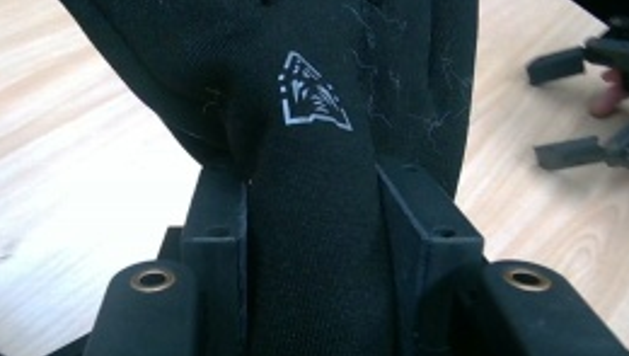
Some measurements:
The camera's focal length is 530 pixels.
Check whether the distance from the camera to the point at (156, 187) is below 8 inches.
no

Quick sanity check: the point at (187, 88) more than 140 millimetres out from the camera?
no

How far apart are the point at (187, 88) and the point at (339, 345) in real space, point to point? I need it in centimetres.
roughly 5.7 centimetres

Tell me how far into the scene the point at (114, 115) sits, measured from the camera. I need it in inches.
Approximately 13.5 inches.

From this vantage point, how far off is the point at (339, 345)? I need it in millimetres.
Estimated at 85 millimetres.

